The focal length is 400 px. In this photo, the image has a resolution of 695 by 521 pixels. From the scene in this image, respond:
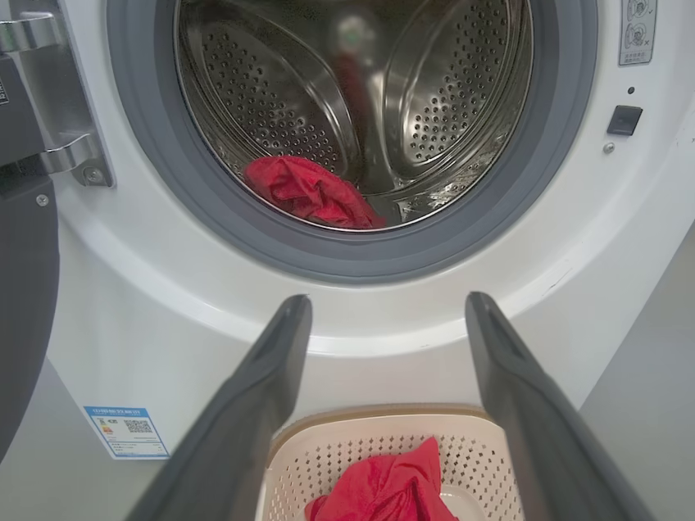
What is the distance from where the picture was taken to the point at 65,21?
0.881 ft

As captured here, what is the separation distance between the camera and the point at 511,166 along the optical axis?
0.337 meters

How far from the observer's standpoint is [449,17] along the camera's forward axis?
56.5 cm

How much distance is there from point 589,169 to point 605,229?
60mm

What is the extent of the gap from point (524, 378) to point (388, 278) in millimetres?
316

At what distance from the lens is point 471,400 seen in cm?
46.7

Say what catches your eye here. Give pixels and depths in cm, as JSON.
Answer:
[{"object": "washing machine door", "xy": [11, 282], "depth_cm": 26.9}, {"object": "drum", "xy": [452, 77], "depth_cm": 61.7}]

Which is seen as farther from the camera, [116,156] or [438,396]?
[438,396]

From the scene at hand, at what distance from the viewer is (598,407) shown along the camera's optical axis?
633mm

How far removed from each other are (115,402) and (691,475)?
2.636 ft

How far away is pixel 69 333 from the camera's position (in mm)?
404

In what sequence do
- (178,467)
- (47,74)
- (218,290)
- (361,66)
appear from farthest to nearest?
(361,66) > (218,290) > (47,74) > (178,467)

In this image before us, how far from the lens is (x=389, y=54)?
60.4 centimetres

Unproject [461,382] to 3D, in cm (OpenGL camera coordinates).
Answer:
(13.5, -14.2, -44.7)

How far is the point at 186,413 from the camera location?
477mm

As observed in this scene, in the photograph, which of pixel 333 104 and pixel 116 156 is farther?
pixel 333 104

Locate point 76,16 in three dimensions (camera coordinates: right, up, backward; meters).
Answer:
(-0.173, 0.157, -0.269)

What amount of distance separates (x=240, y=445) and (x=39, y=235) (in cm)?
28.5
